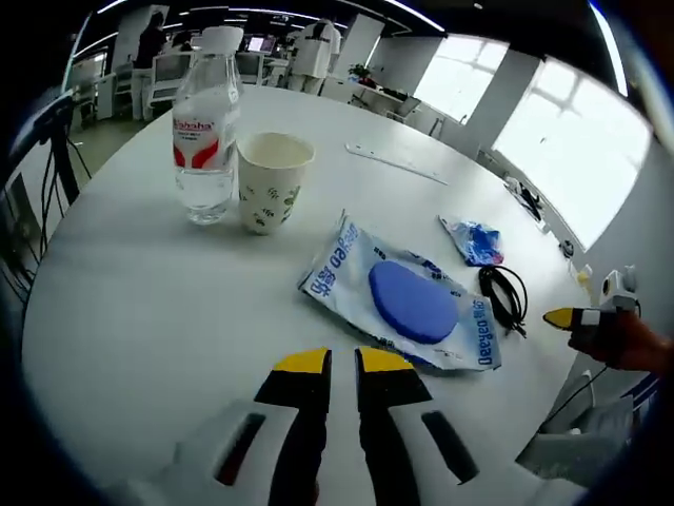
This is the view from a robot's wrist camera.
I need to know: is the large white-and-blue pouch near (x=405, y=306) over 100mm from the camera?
Yes
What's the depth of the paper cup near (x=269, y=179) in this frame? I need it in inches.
5.9in
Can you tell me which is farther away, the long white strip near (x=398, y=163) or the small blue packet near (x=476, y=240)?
The long white strip
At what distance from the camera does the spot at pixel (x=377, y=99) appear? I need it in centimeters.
310.2cm
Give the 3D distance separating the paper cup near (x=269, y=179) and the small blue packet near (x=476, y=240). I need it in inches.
13.8in
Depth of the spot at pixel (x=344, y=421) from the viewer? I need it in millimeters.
121mm
